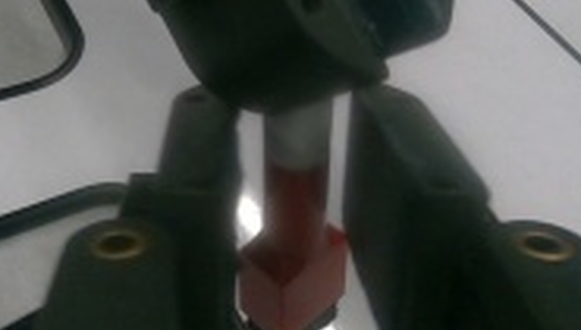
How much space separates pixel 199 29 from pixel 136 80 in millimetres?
130

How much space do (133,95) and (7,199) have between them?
4.6 cm

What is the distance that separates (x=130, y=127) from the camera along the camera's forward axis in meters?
0.183

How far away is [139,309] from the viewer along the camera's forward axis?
0.201 feet

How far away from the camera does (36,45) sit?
0.197 metres

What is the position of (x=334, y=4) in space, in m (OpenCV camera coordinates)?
(0.004, -0.016, 0.067)

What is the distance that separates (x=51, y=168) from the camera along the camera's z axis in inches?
6.69

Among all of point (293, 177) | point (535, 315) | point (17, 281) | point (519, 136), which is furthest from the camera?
point (519, 136)

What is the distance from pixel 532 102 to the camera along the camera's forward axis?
227mm

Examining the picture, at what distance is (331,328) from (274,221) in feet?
0.264

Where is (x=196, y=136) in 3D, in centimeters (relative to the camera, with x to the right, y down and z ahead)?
(-1.2, -0.4, 8.7)

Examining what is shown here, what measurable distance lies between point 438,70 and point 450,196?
15.8 cm

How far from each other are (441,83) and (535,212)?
5.0 cm

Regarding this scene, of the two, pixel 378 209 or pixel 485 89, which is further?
pixel 485 89

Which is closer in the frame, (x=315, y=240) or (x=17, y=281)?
(x=315, y=240)

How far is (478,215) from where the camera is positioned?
0.246 ft

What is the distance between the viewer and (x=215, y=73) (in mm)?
66

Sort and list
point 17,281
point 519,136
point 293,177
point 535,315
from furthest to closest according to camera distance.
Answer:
point 519,136 → point 17,281 → point 293,177 → point 535,315

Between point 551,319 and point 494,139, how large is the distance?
0.516ft

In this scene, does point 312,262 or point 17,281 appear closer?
point 312,262

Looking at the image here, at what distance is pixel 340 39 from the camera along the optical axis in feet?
0.225

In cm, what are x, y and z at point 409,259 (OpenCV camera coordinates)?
(1.3, 1.0, 7.7)

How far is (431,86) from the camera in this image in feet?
0.721
